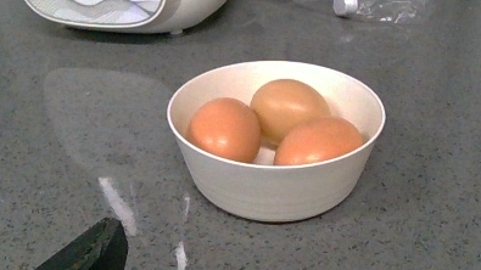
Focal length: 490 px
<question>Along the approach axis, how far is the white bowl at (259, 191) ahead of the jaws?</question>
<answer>111 mm</answer>
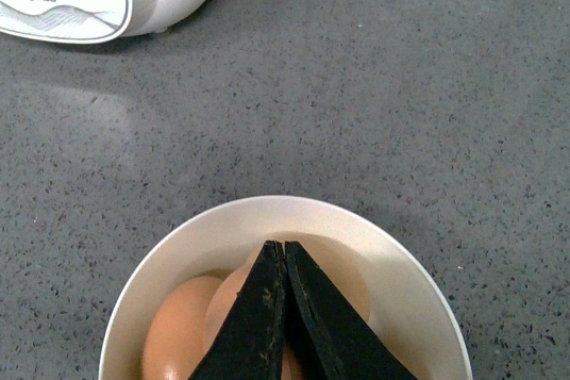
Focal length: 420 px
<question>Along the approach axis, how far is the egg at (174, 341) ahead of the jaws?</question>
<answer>20 mm</answer>
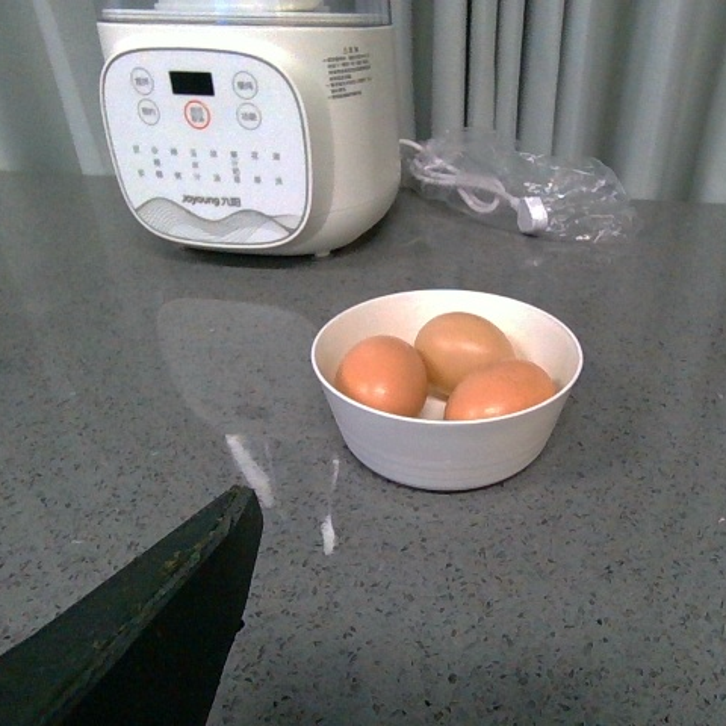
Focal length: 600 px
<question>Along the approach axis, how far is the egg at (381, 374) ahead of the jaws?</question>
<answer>154 mm</answer>
